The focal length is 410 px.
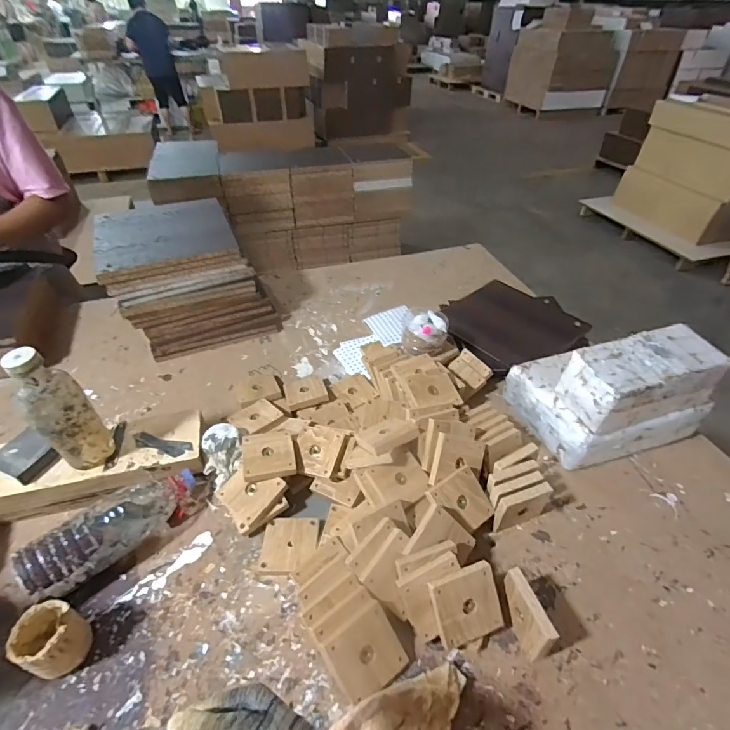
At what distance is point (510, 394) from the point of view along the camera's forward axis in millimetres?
813

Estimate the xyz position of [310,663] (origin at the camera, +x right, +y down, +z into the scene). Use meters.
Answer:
(-0.068, 0.377, 0.521)

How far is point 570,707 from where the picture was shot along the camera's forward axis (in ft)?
1.595

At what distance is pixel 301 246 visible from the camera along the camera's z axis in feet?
6.471

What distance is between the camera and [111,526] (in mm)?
584

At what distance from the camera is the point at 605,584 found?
60.1cm

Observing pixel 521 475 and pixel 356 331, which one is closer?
pixel 521 475

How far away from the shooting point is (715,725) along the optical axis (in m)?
0.480

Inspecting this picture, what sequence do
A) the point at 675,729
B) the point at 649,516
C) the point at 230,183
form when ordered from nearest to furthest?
the point at 675,729, the point at 649,516, the point at 230,183

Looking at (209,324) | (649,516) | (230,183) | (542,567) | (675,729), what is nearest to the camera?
(675,729)

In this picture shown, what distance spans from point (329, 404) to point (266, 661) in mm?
422

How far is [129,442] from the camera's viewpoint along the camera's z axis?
2.261 feet

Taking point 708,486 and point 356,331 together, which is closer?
point 708,486

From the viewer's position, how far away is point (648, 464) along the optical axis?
74.5 cm

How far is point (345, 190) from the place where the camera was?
6.229 ft

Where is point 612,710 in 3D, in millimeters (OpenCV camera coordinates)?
(291, 406, 486)

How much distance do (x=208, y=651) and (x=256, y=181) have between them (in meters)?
1.695

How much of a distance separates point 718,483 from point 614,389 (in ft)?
1.030

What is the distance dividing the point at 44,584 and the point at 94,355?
1.876 ft

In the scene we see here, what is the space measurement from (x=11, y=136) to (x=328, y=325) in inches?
33.34

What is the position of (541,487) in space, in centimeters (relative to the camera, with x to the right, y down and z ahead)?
(26.7, 18.4, 62.3)

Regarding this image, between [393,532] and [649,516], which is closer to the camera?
[393,532]

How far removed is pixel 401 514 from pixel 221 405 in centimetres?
44.9
